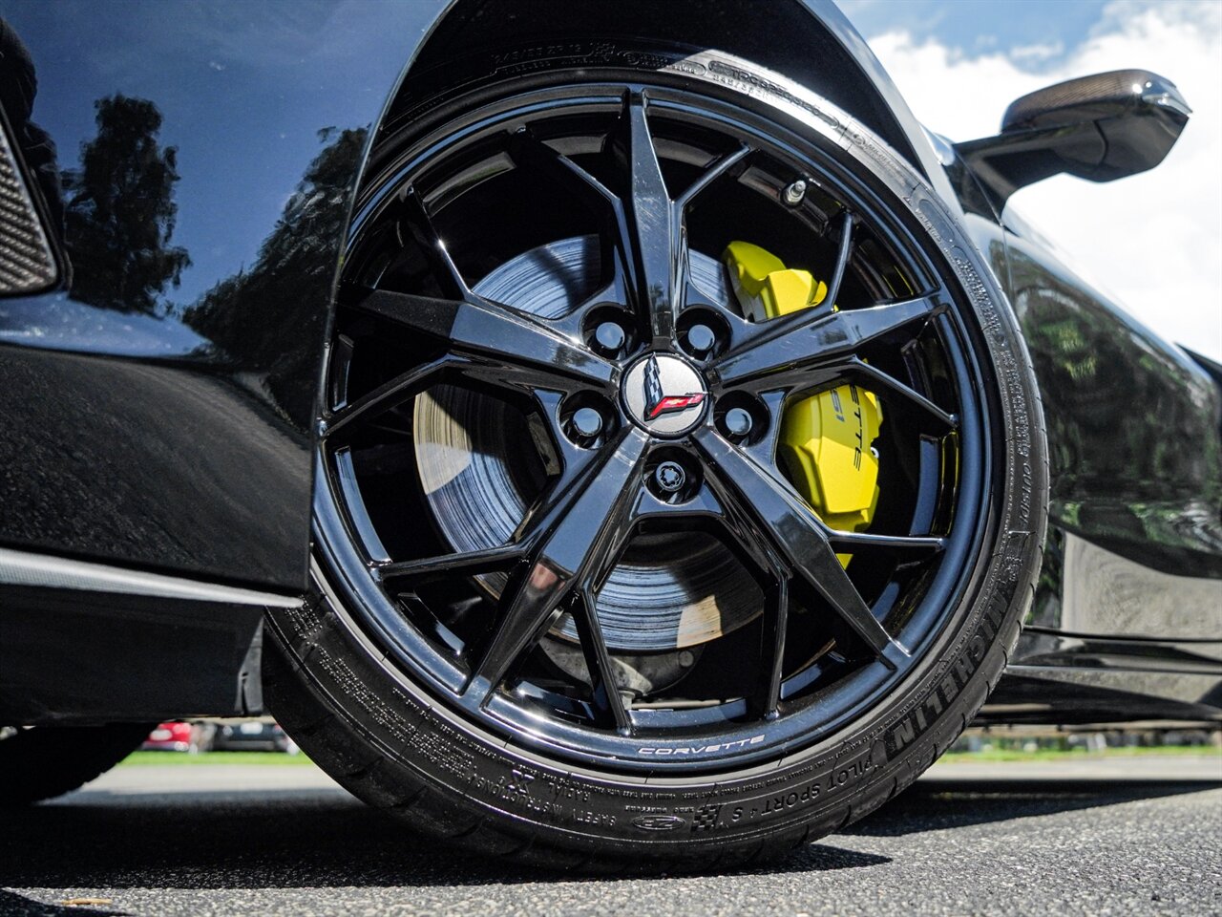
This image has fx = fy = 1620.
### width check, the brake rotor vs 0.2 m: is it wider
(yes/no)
yes

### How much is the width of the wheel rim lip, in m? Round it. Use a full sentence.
The real-world width of the wheel rim lip is close to 0.5 m.

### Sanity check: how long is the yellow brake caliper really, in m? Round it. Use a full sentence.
The longest measurement of the yellow brake caliper is around 0.3 m.

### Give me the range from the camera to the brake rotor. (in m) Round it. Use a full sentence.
The depth of the brake rotor is 1.3 m.

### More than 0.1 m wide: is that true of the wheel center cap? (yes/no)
no

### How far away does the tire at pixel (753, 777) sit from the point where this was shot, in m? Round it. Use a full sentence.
The distance from the camera to the tire at pixel (753, 777) is 1.2 m.

